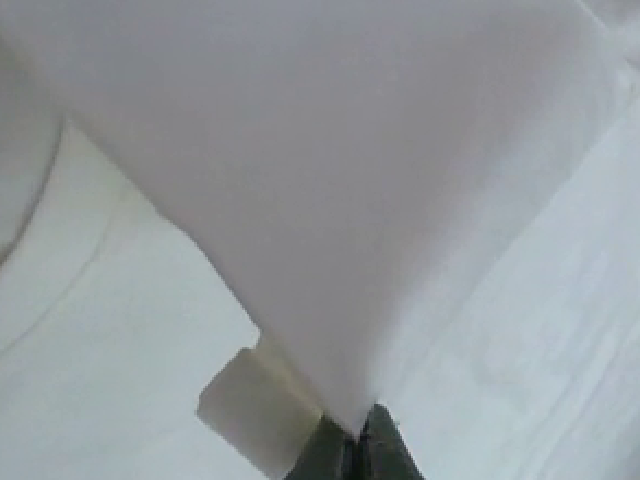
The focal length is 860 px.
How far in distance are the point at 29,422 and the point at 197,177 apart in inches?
4.96

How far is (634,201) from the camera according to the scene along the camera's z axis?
1.360 ft

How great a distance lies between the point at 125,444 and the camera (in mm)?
284

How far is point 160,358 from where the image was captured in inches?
10.77

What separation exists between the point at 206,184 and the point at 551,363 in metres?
0.332

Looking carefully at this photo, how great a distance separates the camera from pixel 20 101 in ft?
0.671

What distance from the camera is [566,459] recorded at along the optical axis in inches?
21.39

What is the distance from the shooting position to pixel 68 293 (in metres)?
0.240

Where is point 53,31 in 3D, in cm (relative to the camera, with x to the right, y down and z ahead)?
(-5.3, -4.1, 17.5)

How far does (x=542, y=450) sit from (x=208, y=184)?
0.405 metres

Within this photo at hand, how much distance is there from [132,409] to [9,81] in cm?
12.0

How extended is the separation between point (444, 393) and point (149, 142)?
0.263m

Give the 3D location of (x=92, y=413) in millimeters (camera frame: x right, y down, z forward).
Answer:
(-71, 55, 268)

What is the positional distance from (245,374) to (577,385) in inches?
15.29

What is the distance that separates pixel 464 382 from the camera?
1.331ft

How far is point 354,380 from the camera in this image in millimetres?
139

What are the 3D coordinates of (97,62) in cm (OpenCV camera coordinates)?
(-4.4, -3.5, 17.5)

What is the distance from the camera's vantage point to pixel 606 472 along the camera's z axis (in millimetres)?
606
